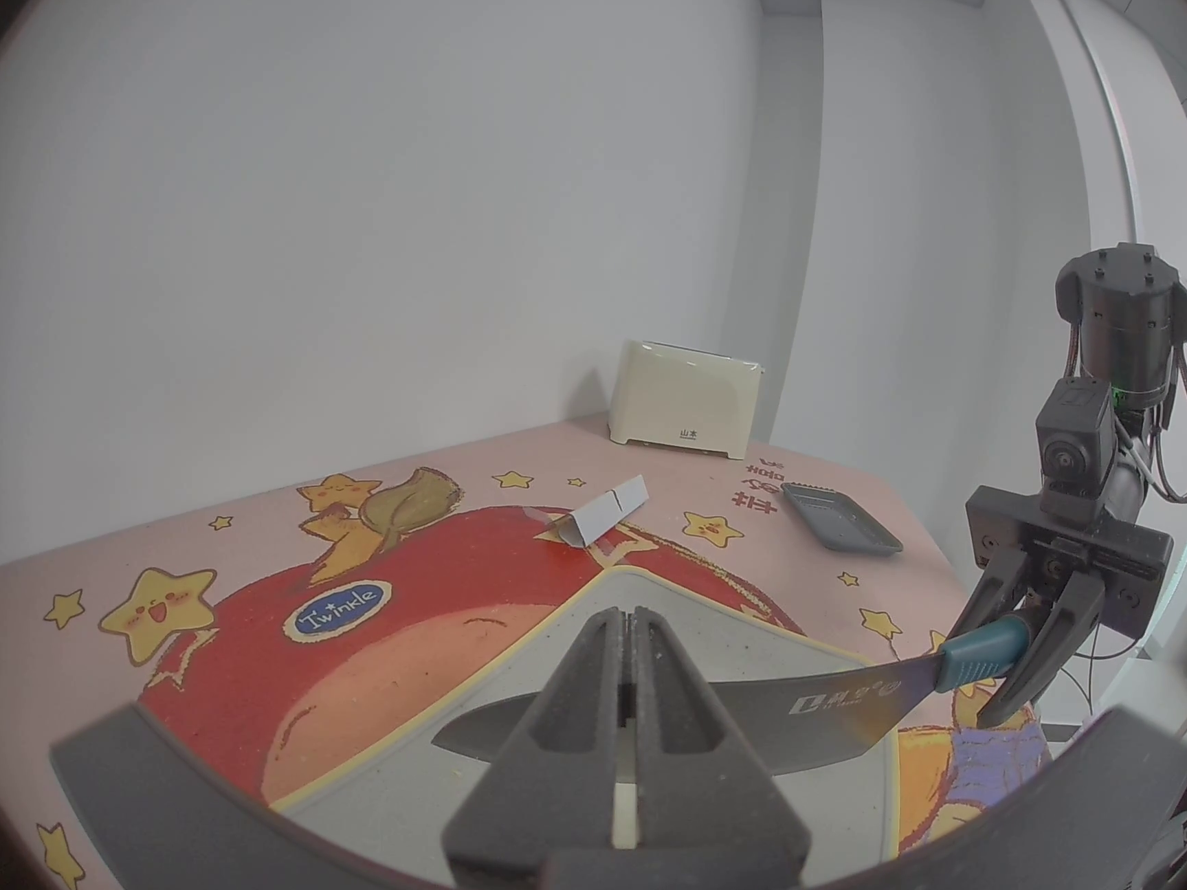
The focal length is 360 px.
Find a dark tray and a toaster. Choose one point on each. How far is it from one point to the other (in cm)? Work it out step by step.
Dark tray: at (840, 517), depth ≈ 38.2 cm
Toaster: at (684, 401), depth ≈ 55.2 cm
Difference across the image ≈ 22.1 cm
Depth difference = 55.2 − 38.2 = 17.0 cm
Distance = √(difference across the image² + depth difference²) = √(22.1² + 17.0²) = 27.9 cm
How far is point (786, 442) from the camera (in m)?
1.309
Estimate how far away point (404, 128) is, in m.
0.247
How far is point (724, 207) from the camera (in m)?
1.046
